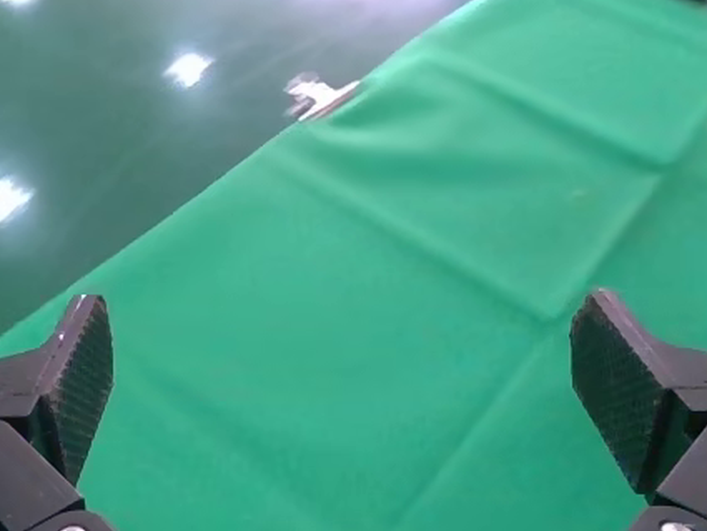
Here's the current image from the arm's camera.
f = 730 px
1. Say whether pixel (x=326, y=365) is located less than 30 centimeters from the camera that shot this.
no
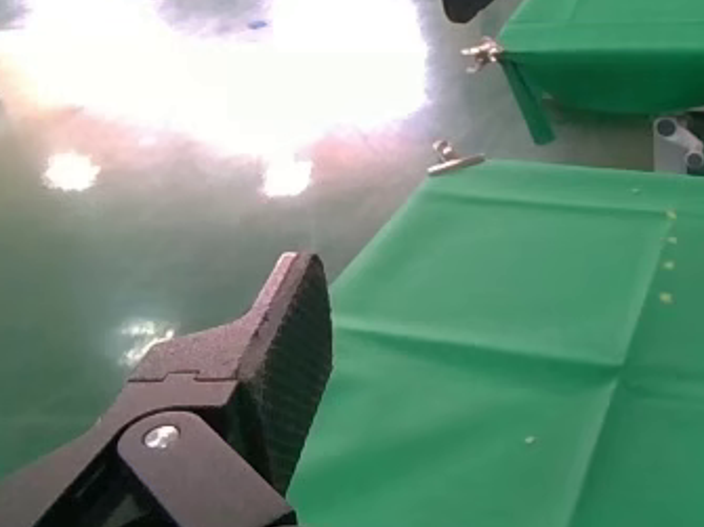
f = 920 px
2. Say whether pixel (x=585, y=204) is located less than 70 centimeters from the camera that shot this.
no
